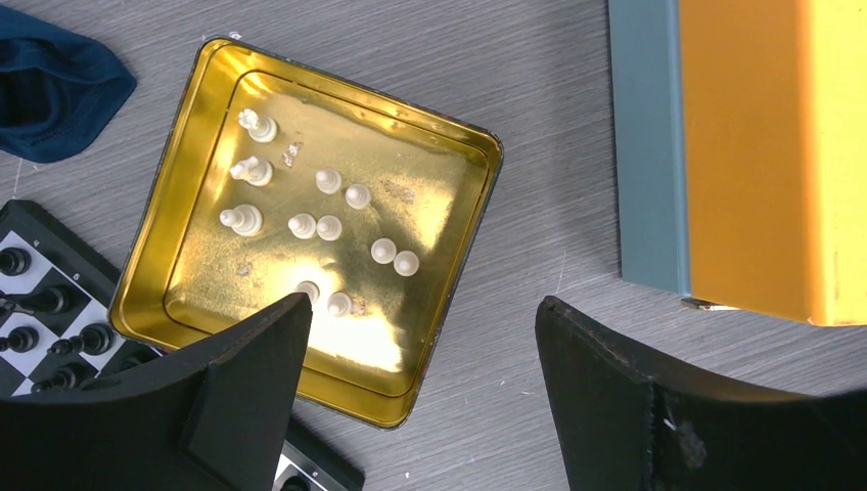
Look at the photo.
Operator check: the small square chessboard seen at x=61, y=265 left or right of TCP?
left
Can you confirm the gold tray seen at x=206, y=275 lies to the right of the end effector?
no
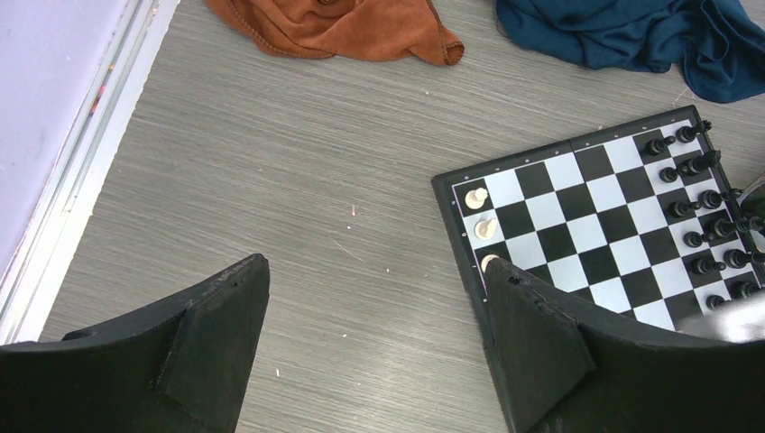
Operator check: the small square chessboard seen at x=588, y=230 left or right of TCP?
right
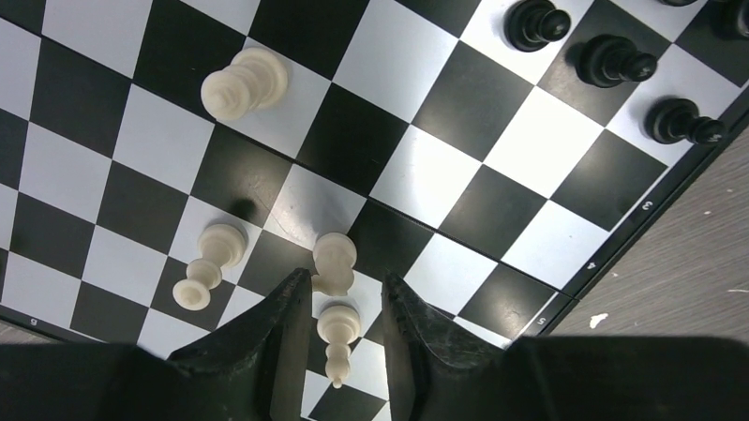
Operator check: the board seen at x=438, y=147 left or right of TCP?
right
